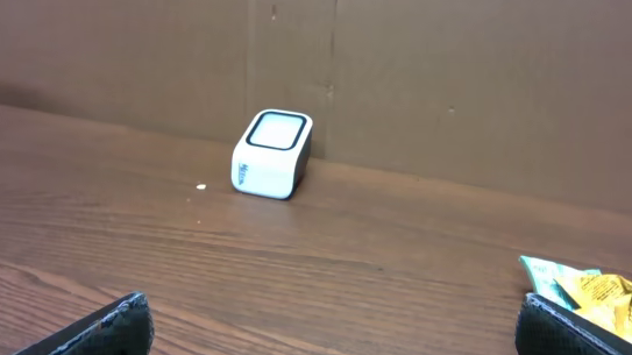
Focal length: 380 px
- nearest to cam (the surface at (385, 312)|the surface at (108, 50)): surface at (385, 312)
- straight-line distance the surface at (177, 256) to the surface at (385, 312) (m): 0.22
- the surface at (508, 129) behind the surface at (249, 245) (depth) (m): 0.14
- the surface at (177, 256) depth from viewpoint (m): 0.40
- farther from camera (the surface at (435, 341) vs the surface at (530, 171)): surface at (530, 171)
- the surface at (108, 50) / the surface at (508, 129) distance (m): 0.72
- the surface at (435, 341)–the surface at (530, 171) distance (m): 0.38
